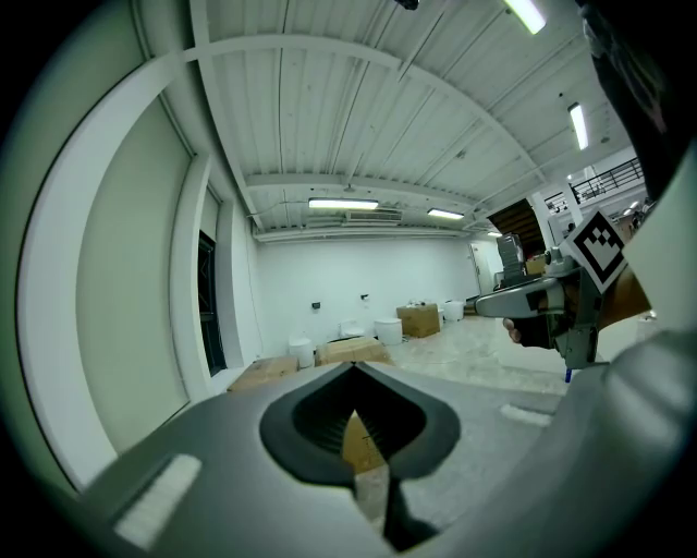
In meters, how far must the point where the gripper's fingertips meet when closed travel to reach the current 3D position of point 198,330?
1.338

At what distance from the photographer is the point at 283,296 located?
300.9 centimetres

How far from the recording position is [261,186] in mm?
1813

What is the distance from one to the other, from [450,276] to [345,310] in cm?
319.4

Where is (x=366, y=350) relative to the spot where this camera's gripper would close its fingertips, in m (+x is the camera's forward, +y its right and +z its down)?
(1.084, 0.135, 0.472)

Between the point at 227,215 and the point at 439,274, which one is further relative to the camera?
the point at 439,274

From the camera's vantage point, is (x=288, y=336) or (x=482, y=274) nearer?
(x=288, y=336)

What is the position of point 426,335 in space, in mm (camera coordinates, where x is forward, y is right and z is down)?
(3015, 1565, 1071)

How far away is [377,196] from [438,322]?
2.762m

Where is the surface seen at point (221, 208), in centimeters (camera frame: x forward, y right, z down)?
(171.6, -161.8, -93.6)

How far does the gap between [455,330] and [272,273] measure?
12.488 ft

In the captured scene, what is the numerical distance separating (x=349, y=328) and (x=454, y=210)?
3.648 metres

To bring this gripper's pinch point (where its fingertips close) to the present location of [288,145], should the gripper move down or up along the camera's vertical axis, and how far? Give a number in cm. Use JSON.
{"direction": "up", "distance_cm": 160.3}

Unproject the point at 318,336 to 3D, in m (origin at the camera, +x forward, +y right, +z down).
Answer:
(3.081, -0.564, 1.065)

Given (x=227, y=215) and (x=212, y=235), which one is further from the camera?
(x=227, y=215)

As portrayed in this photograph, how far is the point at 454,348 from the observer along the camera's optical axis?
2120 millimetres

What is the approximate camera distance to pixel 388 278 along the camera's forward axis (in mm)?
3694

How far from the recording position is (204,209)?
135.4 cm

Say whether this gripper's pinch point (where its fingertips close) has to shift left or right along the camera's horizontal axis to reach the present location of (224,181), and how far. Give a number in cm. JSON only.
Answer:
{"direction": "left", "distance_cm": 139.5}

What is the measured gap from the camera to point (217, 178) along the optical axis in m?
1.349

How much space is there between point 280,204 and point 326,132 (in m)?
1.422

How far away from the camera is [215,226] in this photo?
1.628 meters

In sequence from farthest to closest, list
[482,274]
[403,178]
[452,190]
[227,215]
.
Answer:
[482,274]
[452,190]
[403,178]
[227,215]

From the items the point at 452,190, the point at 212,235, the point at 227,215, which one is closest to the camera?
the point at 212,235

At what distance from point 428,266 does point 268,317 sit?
12.931ft

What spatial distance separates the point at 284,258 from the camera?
313.8cm

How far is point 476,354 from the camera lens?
1713 mm
